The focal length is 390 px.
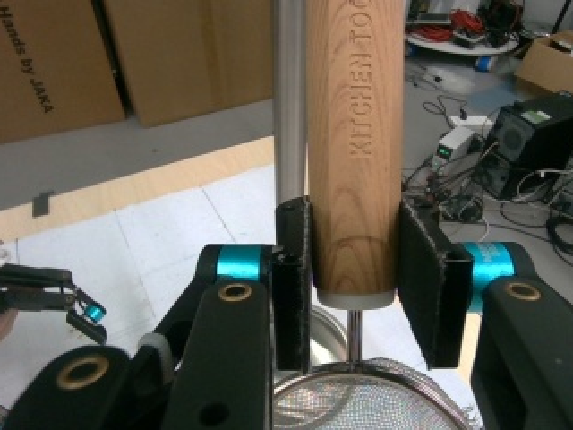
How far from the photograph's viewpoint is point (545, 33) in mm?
2597

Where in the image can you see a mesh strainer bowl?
(364, 407)

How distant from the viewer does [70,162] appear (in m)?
1.713

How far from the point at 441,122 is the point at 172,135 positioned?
1.387 metres

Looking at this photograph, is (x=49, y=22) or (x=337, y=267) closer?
(x=337, y=267)

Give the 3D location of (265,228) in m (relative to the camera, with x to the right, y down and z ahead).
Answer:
(-0.028, 0.019, 0.555)

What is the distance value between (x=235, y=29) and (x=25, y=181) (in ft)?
3.579

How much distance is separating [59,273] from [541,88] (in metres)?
2.655

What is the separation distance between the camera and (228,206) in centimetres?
58.6

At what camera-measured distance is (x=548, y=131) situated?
1380mm

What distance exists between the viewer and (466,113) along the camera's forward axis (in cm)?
211.2

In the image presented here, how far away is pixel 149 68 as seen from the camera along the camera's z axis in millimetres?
1719

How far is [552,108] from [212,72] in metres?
1.472

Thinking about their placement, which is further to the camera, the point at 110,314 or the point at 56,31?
the point at 56,31

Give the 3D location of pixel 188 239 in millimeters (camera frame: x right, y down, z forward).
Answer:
(-131, 33, 539)

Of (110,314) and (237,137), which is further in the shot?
(237,137)

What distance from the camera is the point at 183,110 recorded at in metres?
1.922

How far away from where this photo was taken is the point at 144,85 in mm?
1754
